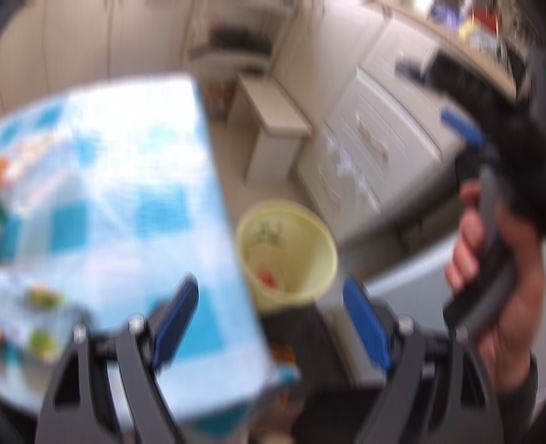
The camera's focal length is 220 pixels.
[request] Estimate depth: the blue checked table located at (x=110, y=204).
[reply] 0.181 m
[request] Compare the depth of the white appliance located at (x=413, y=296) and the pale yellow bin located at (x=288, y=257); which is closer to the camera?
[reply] The white appliance
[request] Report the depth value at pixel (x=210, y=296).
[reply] 0.172 m
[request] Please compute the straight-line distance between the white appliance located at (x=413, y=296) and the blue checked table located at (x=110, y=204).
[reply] 0.489 m
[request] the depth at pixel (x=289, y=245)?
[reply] 0.583 m
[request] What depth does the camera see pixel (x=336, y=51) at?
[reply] 0.506 m
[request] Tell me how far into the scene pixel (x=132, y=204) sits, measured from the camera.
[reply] 0.190 m
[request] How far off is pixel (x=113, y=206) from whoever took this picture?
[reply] 0.181 m
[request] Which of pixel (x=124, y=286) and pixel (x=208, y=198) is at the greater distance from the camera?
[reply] Pixel (x=208, y=198)
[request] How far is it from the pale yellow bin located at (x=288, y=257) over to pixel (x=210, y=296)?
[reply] 0.444 m
